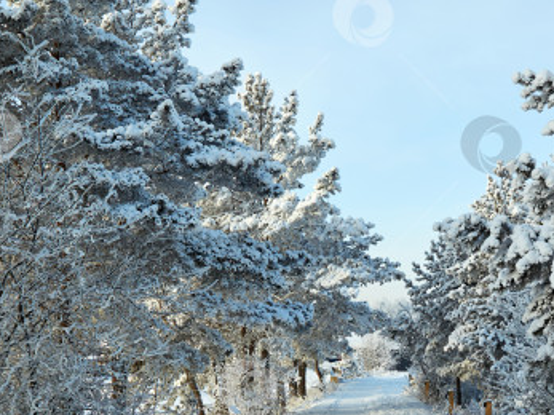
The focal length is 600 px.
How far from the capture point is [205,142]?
12594 mm

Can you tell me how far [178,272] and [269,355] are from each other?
13.9 metres

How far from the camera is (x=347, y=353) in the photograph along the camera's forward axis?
99.7 feet

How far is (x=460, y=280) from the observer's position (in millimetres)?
22431

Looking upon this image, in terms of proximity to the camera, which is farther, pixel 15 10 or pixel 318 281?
pixel 318 281

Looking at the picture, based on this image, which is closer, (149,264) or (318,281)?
(149,264)

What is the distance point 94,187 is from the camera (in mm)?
11385

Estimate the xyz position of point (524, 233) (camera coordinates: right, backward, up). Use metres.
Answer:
(3.15, -7.34, -0.34)

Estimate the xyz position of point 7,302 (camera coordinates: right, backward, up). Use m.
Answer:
(-3.37, -7.84, -1.25)

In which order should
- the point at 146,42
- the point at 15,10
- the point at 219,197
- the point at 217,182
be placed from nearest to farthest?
the point at 15,10 → the point at 217,182 → the point at 146,42 → the point at 219,197

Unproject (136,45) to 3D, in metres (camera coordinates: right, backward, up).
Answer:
(-3.32, -15.66, 3.81)

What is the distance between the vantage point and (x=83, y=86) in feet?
35.8

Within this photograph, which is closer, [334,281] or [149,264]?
[149,264]

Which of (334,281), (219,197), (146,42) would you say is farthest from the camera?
(334,281)

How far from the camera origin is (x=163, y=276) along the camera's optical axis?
1210 cm

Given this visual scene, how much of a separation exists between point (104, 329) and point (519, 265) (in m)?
6.25

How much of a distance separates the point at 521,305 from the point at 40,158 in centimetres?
1218

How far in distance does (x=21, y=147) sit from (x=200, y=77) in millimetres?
5623

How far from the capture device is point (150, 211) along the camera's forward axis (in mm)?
11007

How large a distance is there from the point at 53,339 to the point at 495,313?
13.5 m

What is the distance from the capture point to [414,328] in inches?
1125

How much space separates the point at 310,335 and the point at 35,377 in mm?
18362

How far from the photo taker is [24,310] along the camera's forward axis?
26.5ft
